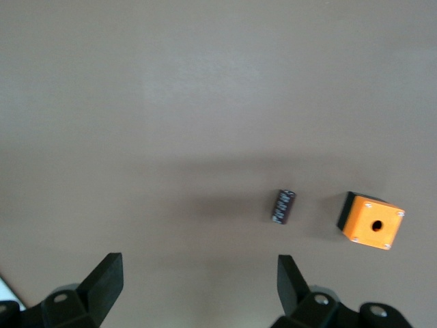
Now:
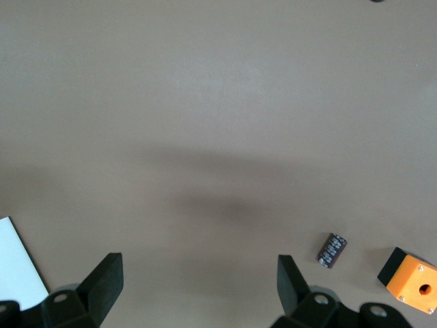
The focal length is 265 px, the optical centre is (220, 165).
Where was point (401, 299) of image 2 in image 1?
[355, 240]
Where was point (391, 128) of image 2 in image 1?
[315, 71]
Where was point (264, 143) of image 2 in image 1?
[191, 110]
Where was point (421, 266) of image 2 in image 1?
[368, 203]
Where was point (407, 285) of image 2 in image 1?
[359, 224]
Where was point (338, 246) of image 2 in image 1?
[286, 200]
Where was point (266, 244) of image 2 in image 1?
[217, 212]
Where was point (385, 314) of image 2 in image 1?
on the gripper
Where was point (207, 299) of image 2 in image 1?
[173, 278]
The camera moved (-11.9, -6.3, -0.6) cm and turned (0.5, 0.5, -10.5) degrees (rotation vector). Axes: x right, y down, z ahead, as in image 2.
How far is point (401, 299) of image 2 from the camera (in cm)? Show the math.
In image 1: (355, 240)
Lens distortion: small
Without the rotation = (355, 240) rotated by (-0.5, -0.5, 10.5) degrees = (336, 265)
Shift in x = 336 - 401 = -65 px
Pixels from centre = 336 - 220 = 116 px
Depth = (focal length * move right - pixels from centre * move ahead) / shift = (265 * (-11.9) - 116 * (-0.6)) / (-65) = (-3153.5 - (-69.6)) / (-65) = -3083.9 / (-65) = 47.4 cm
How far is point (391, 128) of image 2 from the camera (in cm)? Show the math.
In image 1: (315, 71)
Lens distortion: small
Without the rotation = (315, 71) rotated by (-0.5, -0.5, 10.5) degrees = (327, 92)
Shift in x = 327 - 391 = -64 px
Pixels from centre = 327 - 220 = 107 px
Depth = (focal length * move right - pixels from centre * move ahead) / shift = (265 * (-11.9) - 107 * (-0.6)) / (-64) = (-3153.5 - (-64.2)) / (-64) = -3089.3 / (-64) = 48.3 cm
